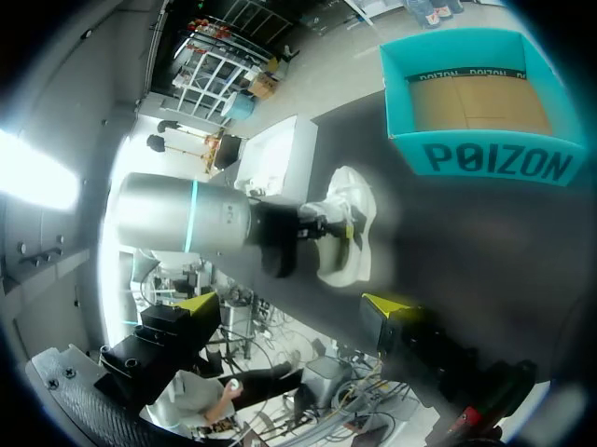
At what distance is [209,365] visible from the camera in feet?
6.442

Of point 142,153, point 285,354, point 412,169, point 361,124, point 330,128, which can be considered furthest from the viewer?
point 142,153

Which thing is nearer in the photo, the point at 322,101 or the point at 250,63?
the point at 322,101

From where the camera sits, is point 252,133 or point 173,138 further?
point 173,138

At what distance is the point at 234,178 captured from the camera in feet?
3.801

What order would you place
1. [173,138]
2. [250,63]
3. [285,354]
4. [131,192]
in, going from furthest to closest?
[173,138]
[250,63]
[285,354]
[131,192]

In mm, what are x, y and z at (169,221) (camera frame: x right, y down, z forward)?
(-141, -4, 194)

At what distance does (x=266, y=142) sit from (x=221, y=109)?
4475 millimetres

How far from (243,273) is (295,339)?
110.6 centimetres

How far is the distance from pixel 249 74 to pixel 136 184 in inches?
134.80

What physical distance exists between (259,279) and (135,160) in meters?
4.598

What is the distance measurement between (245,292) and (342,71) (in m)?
2.747

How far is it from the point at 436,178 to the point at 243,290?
86.40 inches

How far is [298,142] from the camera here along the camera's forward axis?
0.572 metres

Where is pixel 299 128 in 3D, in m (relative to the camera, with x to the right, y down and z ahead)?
(0.024, -0.301, 0.569)

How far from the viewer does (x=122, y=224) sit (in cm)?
16.5

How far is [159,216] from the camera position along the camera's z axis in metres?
0.186

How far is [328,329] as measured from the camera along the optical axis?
1.538 ft

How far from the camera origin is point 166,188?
0.641 feet

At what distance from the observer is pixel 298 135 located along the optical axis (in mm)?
567

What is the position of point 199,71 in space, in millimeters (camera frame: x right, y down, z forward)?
(-1902, -3137, 2768)

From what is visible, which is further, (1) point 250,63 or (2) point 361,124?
(1) point 250,63

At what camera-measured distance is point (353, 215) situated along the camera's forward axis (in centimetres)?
41.4
